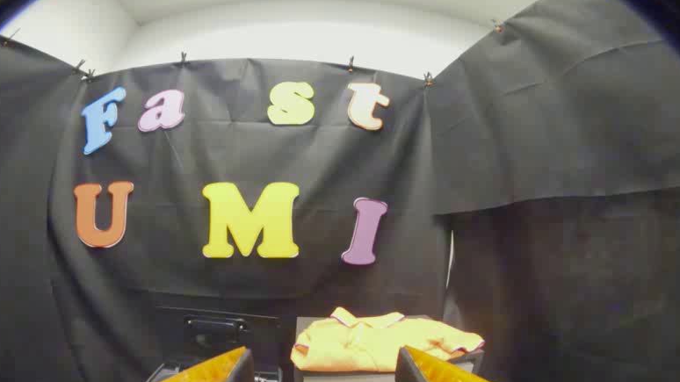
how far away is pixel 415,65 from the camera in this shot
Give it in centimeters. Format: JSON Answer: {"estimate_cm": 131.4}
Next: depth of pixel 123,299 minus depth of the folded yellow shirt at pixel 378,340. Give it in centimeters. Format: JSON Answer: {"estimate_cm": 35.2}
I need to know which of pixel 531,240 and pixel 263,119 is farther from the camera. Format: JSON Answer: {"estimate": "pixel 263,119"}
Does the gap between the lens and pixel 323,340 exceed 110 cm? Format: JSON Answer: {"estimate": false}
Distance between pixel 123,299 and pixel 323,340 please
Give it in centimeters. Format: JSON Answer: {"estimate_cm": 97.1}
